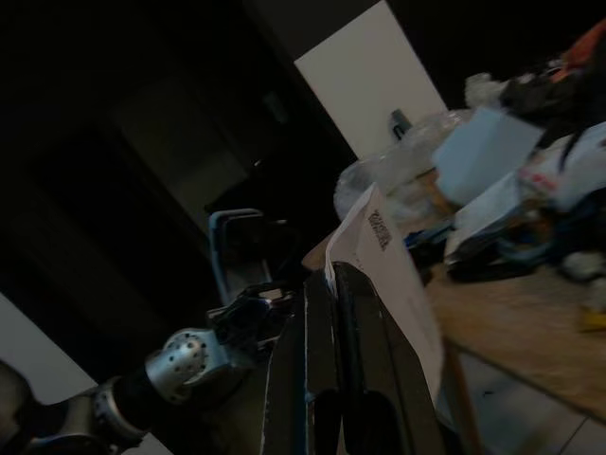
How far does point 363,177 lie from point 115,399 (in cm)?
44.4

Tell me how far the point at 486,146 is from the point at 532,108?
0.09 m

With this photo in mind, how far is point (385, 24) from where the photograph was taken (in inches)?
38.46

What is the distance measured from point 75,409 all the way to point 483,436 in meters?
0.95

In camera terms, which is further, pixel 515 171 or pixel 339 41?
pixel 339 41

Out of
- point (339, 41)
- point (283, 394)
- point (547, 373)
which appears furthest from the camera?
point (339, 41)

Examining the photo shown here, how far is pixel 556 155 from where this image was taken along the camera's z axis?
368mm

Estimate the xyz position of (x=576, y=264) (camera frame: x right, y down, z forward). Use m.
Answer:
(0.205, 0.034, 0.286)

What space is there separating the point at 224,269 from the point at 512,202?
0.26 m

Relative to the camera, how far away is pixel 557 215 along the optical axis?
0.31 m

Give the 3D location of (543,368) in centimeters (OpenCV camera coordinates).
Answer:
(16.4, 10.1, 25.9)

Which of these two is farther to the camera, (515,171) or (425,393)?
(515,171)

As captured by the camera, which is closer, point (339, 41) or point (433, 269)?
point (433, 269)

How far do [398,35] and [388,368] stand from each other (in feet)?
3.49

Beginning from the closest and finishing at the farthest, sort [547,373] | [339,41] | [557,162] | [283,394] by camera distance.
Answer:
[283,394]
[547,373]
[557,162]
[339,41]

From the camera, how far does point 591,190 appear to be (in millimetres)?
282

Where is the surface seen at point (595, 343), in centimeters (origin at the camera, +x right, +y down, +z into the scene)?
(19.1, 8.1, 25.0)

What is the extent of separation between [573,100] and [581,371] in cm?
30.6

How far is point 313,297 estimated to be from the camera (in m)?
0.09

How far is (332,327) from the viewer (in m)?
0.08

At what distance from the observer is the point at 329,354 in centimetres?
7.3

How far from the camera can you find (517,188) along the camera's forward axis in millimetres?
348

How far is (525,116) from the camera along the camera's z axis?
1.465ft
